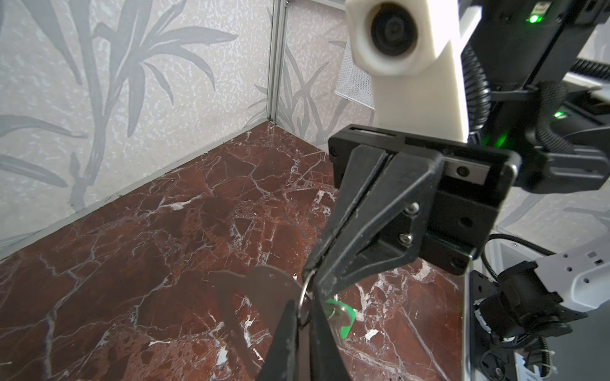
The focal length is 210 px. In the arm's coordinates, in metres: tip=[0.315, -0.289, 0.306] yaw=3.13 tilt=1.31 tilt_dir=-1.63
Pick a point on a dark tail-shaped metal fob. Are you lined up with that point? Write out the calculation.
Dark tail-shaped metal fob: pixel (260, 283)
Going straight down, the gripper lands: below the image
Gap right in the image ≈ -0.026 m
Gap up in the image ≈ 0.147 m
Image right, in the arm's axes = (cos(yaw), sin(yaw)) = (cos(3.13), sin(3.13)) = (-1.000, 0.012)
Image up, in the arm's axes = (-sin(yaw), cos(yaw)) = (-0.012, -1.000)
Move = gap right × image right + gap up × image up = -0.026 × (-1.000, 0.012) + 0.147 × (-0.012, -1.000) = (0.024, -0.147) m
New position = tip + move = (0.315, -0.289) + (0.024, -0.147) = (0.339, -0.436) m
Length of the move = √(0.024² + (-0.147)²) = 0.149 m
Lined up (within 0.02 m)? 0.149 ≥ 0.02, so no
